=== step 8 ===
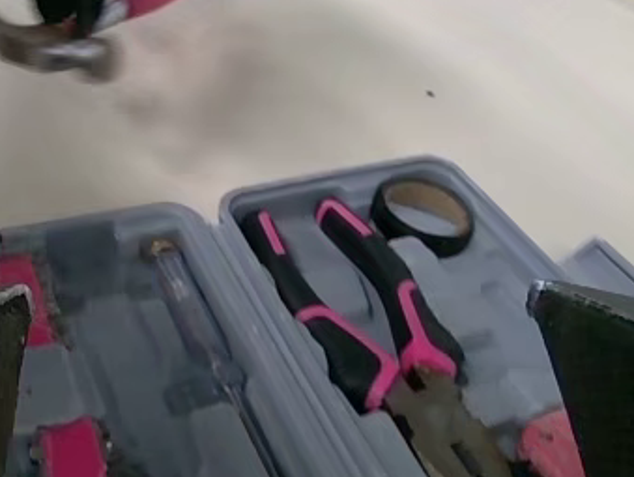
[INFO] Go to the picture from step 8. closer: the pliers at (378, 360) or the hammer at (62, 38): the pliers
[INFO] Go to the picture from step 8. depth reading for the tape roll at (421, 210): 33cm
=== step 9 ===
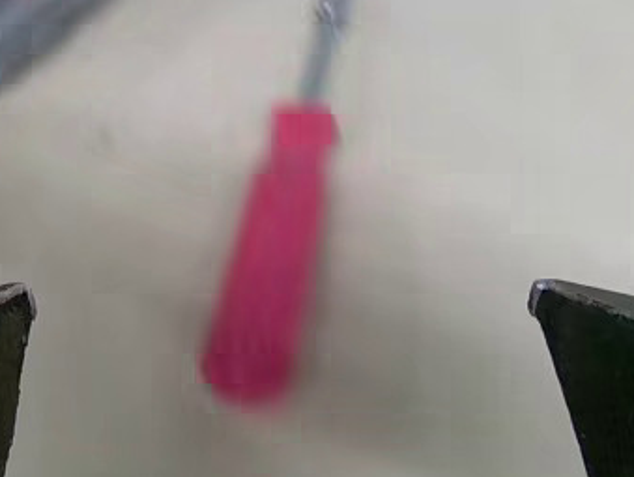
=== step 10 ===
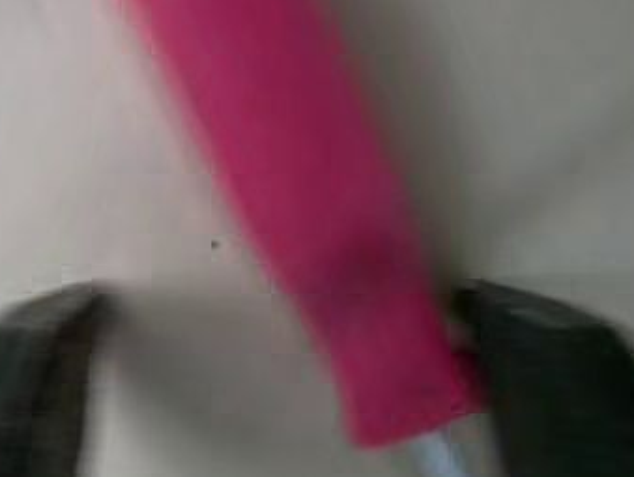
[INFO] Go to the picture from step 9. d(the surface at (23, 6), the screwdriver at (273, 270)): 13cm
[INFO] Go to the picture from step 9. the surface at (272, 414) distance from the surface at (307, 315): 3cm
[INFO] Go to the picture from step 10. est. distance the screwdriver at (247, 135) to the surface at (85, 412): 4cm
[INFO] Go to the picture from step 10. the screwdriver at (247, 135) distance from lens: 8cm
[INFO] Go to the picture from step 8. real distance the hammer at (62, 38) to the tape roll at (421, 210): 18cm
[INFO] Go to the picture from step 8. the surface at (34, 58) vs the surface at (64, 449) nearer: the surface at (64, 449)
